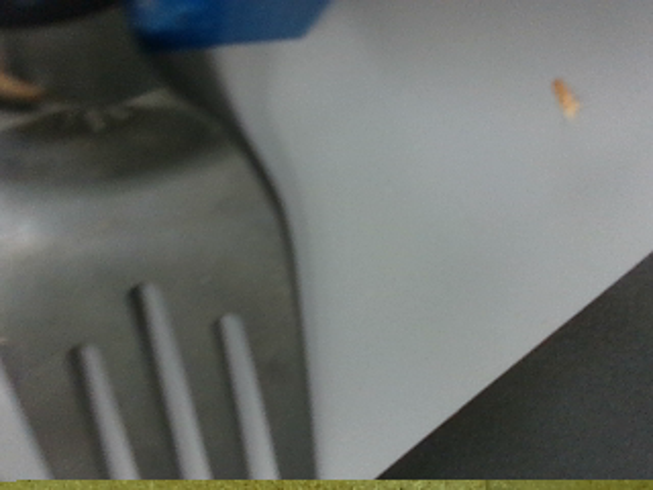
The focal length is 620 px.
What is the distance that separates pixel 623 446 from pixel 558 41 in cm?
21.8

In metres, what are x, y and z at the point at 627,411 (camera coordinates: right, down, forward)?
(0.124, 0.072, 0.268)

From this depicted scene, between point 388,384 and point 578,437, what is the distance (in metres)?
0.20

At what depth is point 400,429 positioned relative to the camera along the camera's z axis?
11.9cm

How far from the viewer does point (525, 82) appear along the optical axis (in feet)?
0.31

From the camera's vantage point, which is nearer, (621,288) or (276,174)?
(276,174)

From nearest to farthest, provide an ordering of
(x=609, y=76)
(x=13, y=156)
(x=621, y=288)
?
(x=13, y=156), (x=609, y=76), (x=621, y=288)

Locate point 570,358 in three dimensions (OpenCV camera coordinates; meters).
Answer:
(0.112, 0.056, 0.302)

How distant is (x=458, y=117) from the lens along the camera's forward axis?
0.09 m

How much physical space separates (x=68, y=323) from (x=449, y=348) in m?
0.06

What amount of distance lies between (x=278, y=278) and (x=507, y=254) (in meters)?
0.04

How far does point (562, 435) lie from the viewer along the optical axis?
0.911 feet

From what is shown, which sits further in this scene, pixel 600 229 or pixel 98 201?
pixel 600 229

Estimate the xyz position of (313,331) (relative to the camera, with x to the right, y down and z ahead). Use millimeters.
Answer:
(-4, 15, 104)

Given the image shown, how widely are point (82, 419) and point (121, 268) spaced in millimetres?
28

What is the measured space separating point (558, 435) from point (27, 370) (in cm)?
24.6

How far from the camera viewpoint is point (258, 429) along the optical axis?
0.357ft

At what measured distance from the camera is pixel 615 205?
0.11 meters

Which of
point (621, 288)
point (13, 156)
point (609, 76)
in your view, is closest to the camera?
point (13, 156)

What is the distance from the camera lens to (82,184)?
0.263 feet

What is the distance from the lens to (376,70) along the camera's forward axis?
88 mm

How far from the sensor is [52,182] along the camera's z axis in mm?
79

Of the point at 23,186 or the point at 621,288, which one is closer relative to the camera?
the point at 23,186
